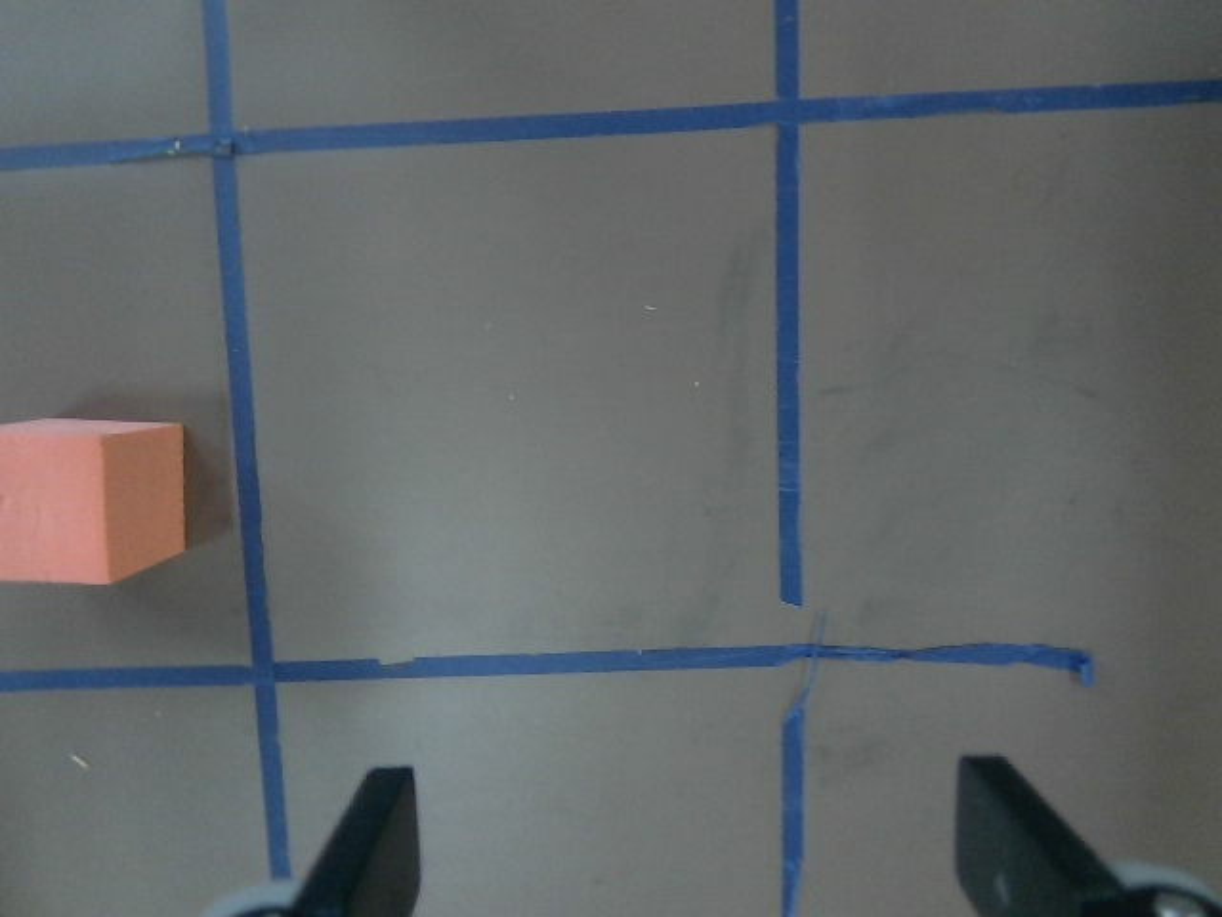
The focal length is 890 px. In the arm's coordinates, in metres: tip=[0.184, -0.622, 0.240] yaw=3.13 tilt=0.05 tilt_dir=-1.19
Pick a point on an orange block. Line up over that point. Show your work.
Orange block: pixel (90, 488)
Spot straight below the gripper: (657, 559)
Error right in the picture ≈ -0.218 m
Error up in the picture ≈ 0.042 m
Picture right, in the arm's axes = (cos(yaw), sin(yaw)) = (cos(3.13), sin(3.13)) = (-1.000, 0.012)
Picture up, in the arm's axes = (-sin(yaw), cos(yaw)) = (-0.012, -1.000)
Move = error right × picture right + error up × picture up = -0.218 × (-1.000, 0.012) + 0.042 × (-0.012, -1.000) = (0.217, -0.045) m
Target = tip + move = (0.184, -0.622) + (0.217, -0.045) = (0.401, -0.667) m
Length of the move = √(0.217² + (-0.045)²) = 0.222 m
Lined up already (within 0.02 m)? 0.222 ≥ 0.02, so no
